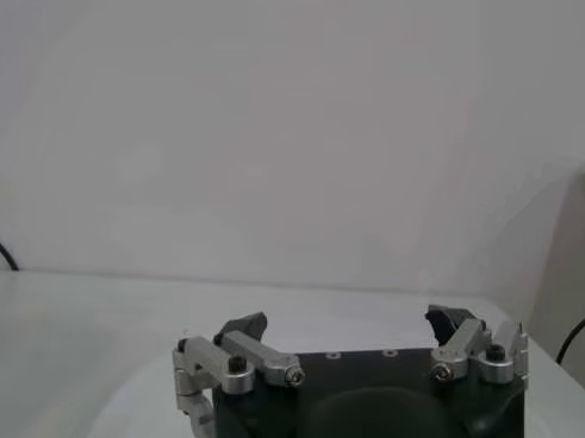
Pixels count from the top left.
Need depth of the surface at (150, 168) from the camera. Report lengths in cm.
The camera is 58.9 cm from the surface at (150, 168).
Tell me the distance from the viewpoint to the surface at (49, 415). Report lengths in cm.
The camera is 31.7 cm from the surface at (49, 415).
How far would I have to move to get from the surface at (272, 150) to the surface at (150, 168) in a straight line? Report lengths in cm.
Around 17.9 cm, point to point.
